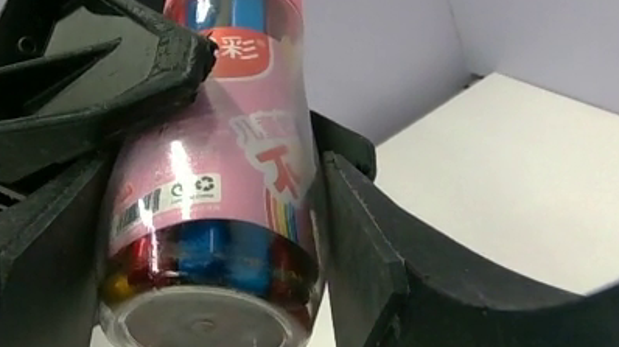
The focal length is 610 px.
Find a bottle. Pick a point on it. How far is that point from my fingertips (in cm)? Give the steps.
Where the fingertips would meet: at (215, 169), depth ≈ 14.9 cm
Bottle: at (213, 269), depth ≈ 10.3 cm
Ahead = object depth − fingertip depth = 10.3 − 14.9 = -4.6 cm
Right of the fingertips ≈ 0.2 cm
Down from the fingertips ≈ 1.1 cm
Total distance = √(ahead² + right² + down²) = √((-4.6)² + 0.2² + 1.1²) = 4.7 cm
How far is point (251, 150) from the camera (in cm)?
12.1
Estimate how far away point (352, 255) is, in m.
0.10
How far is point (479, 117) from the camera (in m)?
0.84
